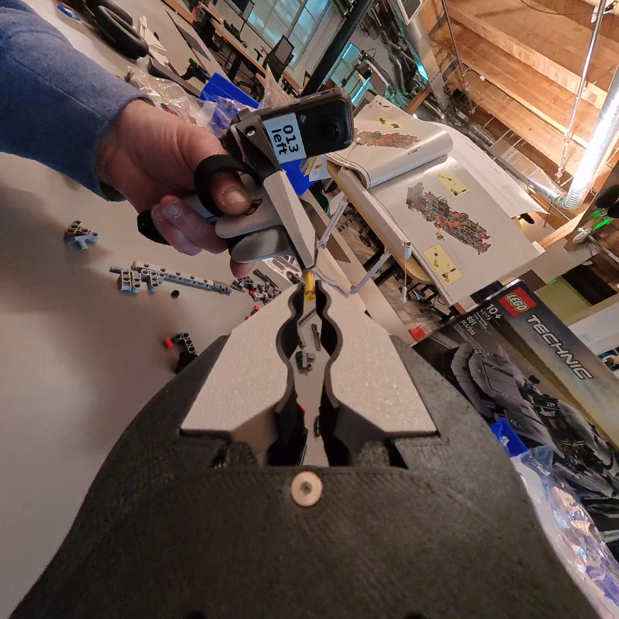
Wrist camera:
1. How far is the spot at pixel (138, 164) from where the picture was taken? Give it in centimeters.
19.8 centimeters
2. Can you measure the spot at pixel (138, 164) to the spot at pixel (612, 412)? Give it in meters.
0.669 meters
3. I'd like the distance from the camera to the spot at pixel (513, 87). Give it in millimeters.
4555 millimeters
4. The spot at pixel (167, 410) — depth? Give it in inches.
2.7 inches
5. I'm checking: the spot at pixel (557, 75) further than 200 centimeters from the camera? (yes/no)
Yes
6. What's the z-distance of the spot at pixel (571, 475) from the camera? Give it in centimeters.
42.0 centimeters
